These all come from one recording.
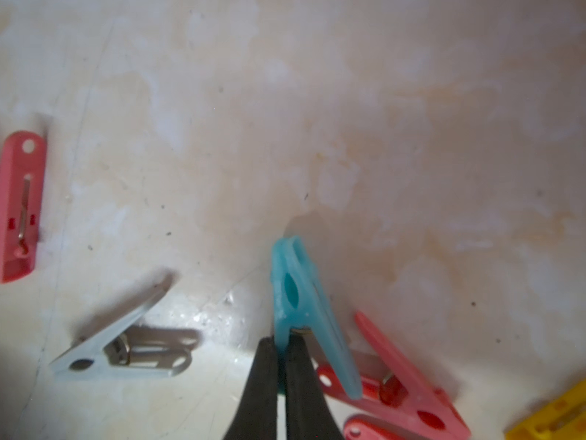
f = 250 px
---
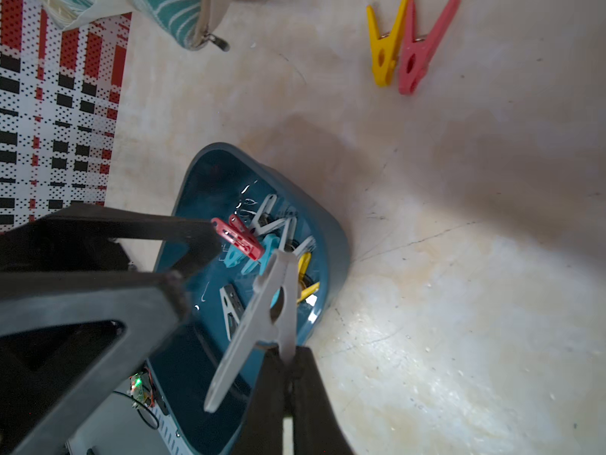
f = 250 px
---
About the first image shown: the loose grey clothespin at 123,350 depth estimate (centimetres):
10
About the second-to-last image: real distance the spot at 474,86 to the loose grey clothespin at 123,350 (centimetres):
16
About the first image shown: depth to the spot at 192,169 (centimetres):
9
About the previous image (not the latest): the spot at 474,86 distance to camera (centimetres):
8
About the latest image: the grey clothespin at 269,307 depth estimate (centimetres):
9
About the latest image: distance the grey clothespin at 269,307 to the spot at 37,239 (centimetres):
11
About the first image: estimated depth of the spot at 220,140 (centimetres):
9
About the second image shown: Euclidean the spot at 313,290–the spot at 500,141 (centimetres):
16
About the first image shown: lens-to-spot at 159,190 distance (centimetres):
9
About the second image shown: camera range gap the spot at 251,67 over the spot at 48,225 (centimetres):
16
